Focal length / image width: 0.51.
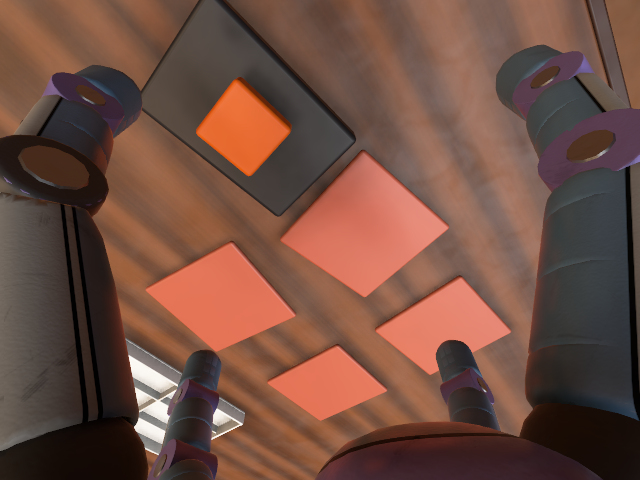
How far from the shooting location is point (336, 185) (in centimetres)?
27.6

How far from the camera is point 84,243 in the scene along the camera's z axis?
0.07m

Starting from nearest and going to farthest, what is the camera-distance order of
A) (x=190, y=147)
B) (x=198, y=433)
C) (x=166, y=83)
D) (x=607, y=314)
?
1. (x=607, y=314)
2. (x=198, y=433)
3. (x=166, y=83)
4. (x=190, y=147)

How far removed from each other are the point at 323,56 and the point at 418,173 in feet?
0.38

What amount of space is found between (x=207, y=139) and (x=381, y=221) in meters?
0.16

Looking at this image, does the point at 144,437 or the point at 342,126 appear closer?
the point at 342,126

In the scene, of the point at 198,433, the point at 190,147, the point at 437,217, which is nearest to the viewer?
the point at 198,433

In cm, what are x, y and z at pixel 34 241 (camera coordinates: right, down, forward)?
(-5.1, 0.0, 6.0)

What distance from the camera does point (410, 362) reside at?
0.41 meters

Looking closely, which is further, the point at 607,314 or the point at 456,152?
the point at 456,152

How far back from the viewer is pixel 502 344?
1.289 ft

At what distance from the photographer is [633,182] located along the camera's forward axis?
0.06 metres

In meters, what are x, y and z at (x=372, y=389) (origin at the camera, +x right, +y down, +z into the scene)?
(0.066, 0.189, 0.425)

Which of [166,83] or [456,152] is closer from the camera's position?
[166,83]

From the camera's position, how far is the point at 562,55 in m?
0.10

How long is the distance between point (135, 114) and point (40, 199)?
0.07 metres

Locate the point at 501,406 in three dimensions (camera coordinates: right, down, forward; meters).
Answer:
(0.249, 0.228, 0.461)

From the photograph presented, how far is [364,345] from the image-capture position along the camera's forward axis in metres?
0.39

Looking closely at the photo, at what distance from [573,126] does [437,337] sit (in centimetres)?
33.3

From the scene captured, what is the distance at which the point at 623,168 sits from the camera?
0.212ft

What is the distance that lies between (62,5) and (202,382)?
250mm

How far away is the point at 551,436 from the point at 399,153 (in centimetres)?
24.3

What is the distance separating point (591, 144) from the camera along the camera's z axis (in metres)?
0.07
